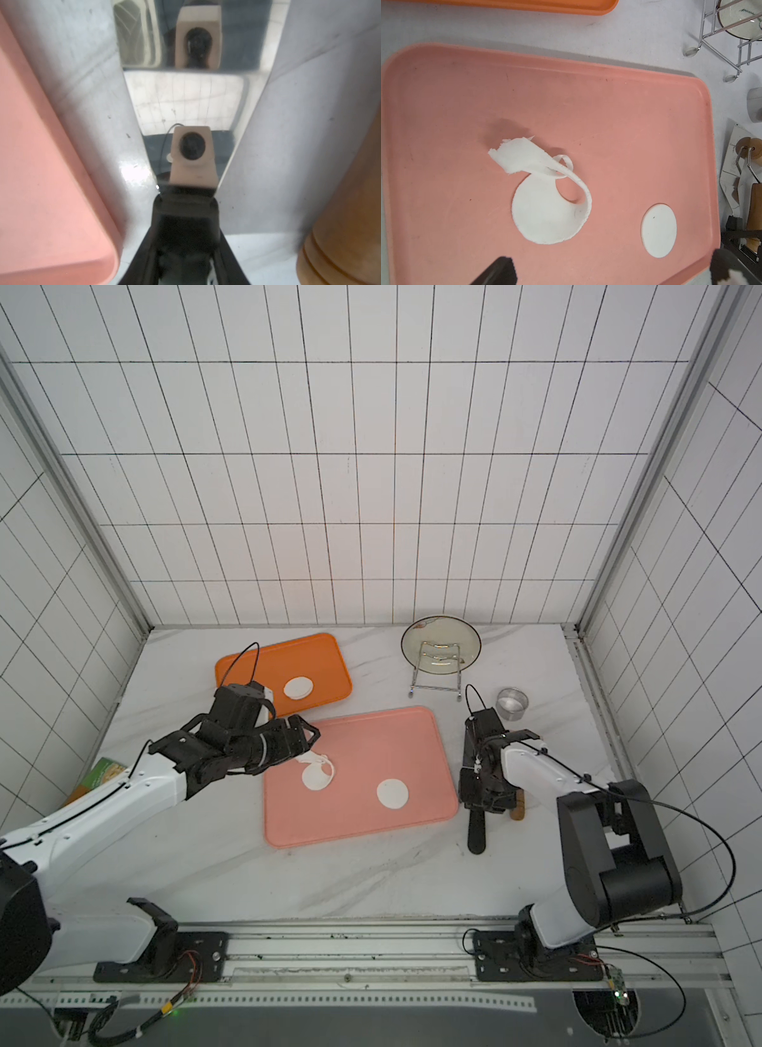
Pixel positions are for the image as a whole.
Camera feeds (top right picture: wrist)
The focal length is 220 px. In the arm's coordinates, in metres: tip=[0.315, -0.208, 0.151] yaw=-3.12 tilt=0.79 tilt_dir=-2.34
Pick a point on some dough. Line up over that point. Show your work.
Dough: at (545, 209)
Going straight down, the gripper lands at: (515, 204)
Error right in the picture ≈ 0.027 m
Error up in the picture ≈ -0.009 m
Picture right, in the arm's axes = (cos(yaw), sin(yaw)) = (cos(-3.12), sin(-3.12)) = (-1.000, -0.022)
Picture up, in the arm's axes = (-sin(yaw), cos(yaw)) = (0.022, -1.000)
Move = error right × picture right + error up × picture up = 0.027 × (-1.000, -0.022) + (-0.009) × (0.022, -1.000) = (-0.027, 0.008) m
New position = tip + move = (0.315, -0.208) + (-0.027, 0.008) = (0.288, -0.200) m
Distance to move = √((-0.027)² + 0.008²) = 0.028 m
Lined up to begin with (within 0.02 m)? 0.028 ≥ 0.02, so no
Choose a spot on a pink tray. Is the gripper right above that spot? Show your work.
Pink tray: at (618, 102)
Going straight down, the gripper lands at: (515, 204)
Error right in the picture ≈ 0.118 m
Error up in the picture ≈ 0.098 m
Picture right, in the arm's axes = (cos(yaw), sin(yaw)) = (cos(-3.12), sin(-3.12)) = (-1.000, -0.022)
Picture up, in the arm's axes = (-sin(yaw), cos(yaw)) = (0.022, -1.000)
Move = error right × picture right + error up × picture up = 0.118 × (-1.000, -0.022) + 0.098 × (0.022, -1.000) = (-0.116, -0.101) m
New position = tip + move = (0.315, -0.208) + (-0.116, -0.101) = (0.199, -0.309) m
Distance to move = √((-0.116)² + (-0.101)²) = 0.154 m
Lined up (within 0.02 m)? 0.154 ≥ 0.02, so no
